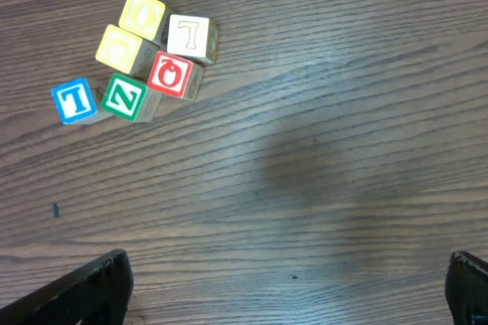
Question: You're trying to reach the yellow block @ (143, 12). Move left or right?
Answer: left

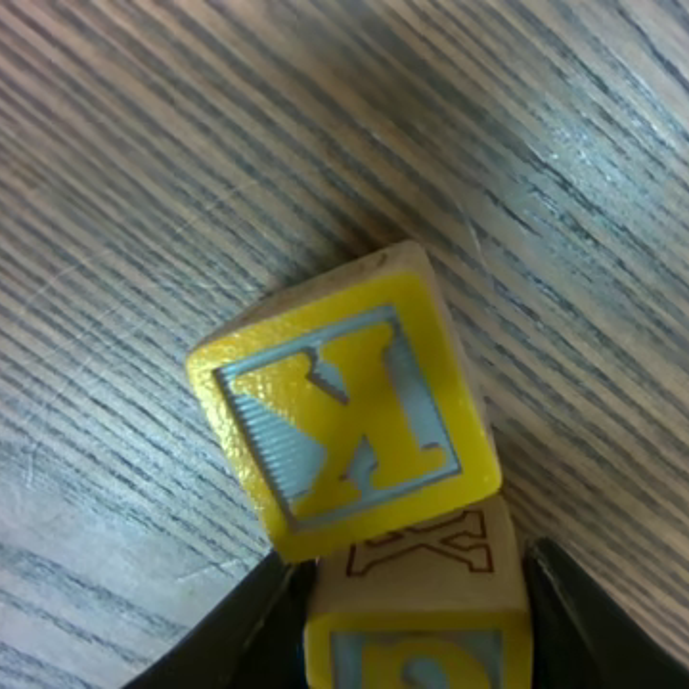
Question: You're trying to reach the yellow block @ (328, 379). Move left or right?
Answer: left

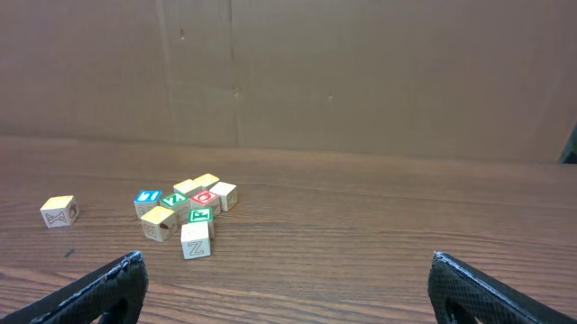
Question: You're trying to reach the yellow block @ (159, 212). Move left or right?
Answer: left

